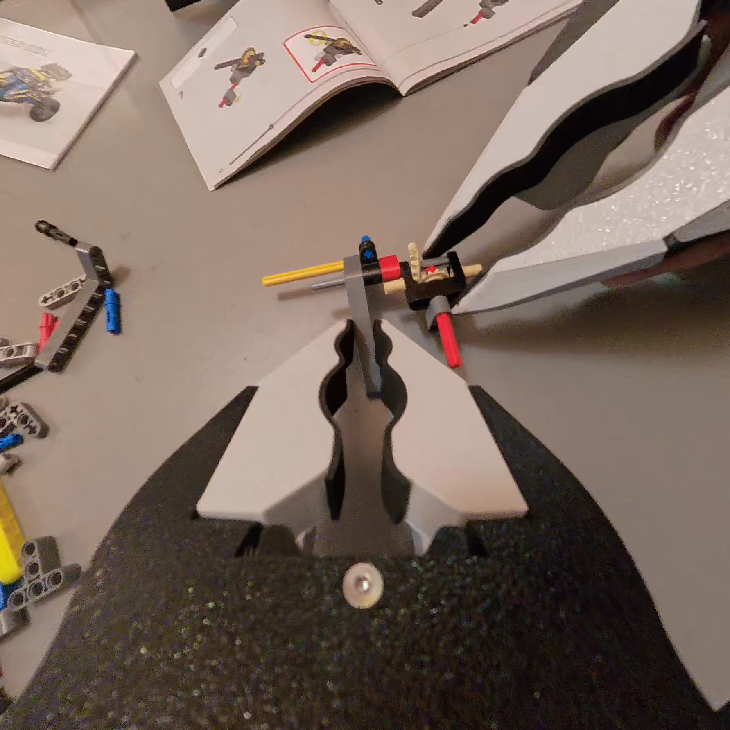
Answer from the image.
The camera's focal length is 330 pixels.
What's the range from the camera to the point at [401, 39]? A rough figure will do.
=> 20 cm
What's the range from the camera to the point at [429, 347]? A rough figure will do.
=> 15 cm
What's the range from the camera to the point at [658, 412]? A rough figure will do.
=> 14 cm
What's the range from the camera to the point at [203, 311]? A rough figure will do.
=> 17 cm
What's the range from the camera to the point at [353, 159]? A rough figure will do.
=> 19 cm
